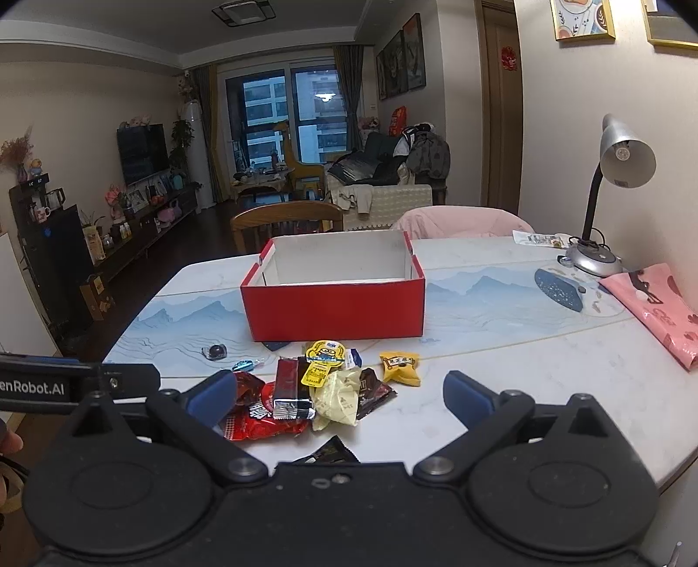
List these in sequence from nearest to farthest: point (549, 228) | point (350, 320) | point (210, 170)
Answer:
point (350, 320) → point (549, 228) → point (210, 170)

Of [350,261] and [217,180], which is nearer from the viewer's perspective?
[350,261]

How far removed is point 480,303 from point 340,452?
16.17 inches

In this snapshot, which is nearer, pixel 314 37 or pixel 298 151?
pixel 314 37

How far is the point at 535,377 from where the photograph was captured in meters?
0.406

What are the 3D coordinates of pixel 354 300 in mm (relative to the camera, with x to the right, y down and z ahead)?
(18, 5, 481)

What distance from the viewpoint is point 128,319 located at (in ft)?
6.591

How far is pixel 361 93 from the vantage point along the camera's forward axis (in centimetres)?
432.0

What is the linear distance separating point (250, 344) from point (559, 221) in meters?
1.177

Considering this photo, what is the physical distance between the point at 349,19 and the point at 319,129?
6.285ft

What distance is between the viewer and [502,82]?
1863mm

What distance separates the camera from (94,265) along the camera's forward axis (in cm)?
211.2

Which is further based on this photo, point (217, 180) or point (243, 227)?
point (217, 180)

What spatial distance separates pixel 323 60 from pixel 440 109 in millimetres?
3315

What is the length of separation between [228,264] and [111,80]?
3609 millimetres

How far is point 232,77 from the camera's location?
13.684 ft

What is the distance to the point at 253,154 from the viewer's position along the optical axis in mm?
4804

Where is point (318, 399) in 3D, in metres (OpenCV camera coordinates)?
(-0.028, 0.121, 0.371)

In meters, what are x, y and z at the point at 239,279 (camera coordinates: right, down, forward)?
(-0.246, -0.041, 0.750)

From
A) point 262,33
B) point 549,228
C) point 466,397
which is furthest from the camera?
point 262,33

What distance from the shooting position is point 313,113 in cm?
459.5

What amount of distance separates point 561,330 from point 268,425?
506 mm

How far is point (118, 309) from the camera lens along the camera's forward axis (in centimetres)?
215.7
